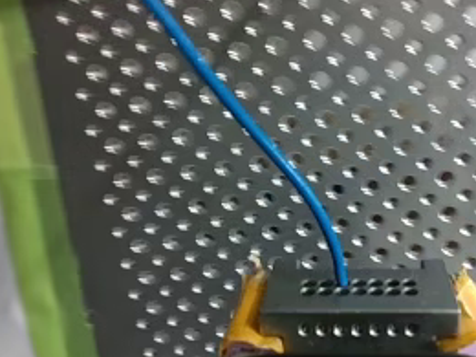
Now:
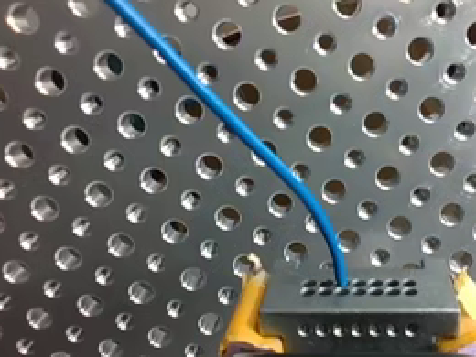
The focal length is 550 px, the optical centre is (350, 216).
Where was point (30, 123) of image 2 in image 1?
[288, 248]
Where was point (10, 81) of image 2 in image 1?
[283, 225]
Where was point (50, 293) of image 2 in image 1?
hidden
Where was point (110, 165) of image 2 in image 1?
hidden
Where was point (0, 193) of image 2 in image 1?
hidden
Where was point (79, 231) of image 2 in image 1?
hidden
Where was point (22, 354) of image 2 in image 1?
out of view
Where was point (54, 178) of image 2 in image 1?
hidden
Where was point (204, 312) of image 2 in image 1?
out of view
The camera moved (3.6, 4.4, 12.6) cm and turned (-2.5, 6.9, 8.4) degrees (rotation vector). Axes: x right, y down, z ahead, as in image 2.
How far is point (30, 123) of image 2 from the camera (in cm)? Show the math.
In image 1: (288, 248)
Lens distortion: small
Without the rotation = (288, 248) rotated by (2.5, -6.9, -8.4) degrees = (224, 238)
Shift in x = 224 - 30 = 194 px
Pixels from centre = 224 - 350 = -126 px
Depth = (focal length * move right - pixels from centre * move ahead) / shift = (550 * 3.6 - (-126) * 12.6) / 194 = (1980 - (-1587.6)) / 194 = 3567.6 / 194 = 18.4 cm
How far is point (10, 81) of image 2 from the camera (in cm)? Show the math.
In image 1: (283, 225)
Lens distortion: small
Without the rotation = (283, 225) rotated by (2.5, -6.9, -8.4) degrees = (215, 216)
Shift in x = 215 - 10 = 205 px
Pixels from centre = 215 - 350 = -135 px
Depth = (focal length * move right - pixels from centre * move ahead) / shift = (550 * 3.6 - (-135) * 12.6) / 205 = (1980 - (-1701)) / 205 = 3681 / 205 = 18.0 cm
